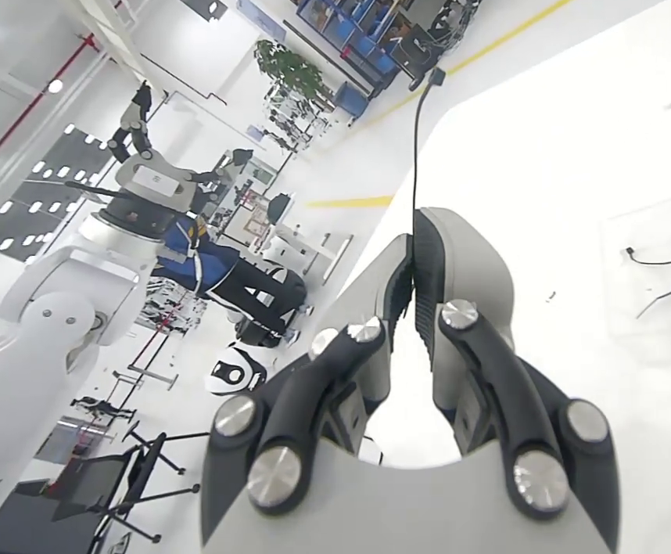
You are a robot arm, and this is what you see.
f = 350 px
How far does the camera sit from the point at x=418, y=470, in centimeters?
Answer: It's roughly 6 cm from the lens.
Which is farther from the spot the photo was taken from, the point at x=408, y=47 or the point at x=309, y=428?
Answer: It would be the point at x=408, y=47.
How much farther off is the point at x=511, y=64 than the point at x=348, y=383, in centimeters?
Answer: 193 cm farther.
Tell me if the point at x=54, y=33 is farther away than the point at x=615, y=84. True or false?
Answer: true
